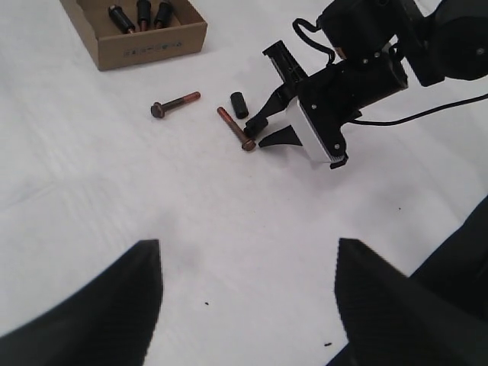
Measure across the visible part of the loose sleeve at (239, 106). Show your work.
Physical size ≈ 3.9 cm
Opposite edges: (234, 92), (243, 118)
Size in the image = √((243 - 234)² + (118 - 92)²) = 28 px
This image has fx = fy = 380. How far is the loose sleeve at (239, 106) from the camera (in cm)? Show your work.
Distance = focal length × physical size / size in the image = 380 × 3.9 / 28 = 52.9 cm
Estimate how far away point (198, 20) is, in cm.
52.8
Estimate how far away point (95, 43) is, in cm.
45.6
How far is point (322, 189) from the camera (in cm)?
50.4
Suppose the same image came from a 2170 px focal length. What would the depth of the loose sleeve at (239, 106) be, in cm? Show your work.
Distance = focal length × physical size / size in the image = 2170 × 3.9 / 28 = 302.2 cm
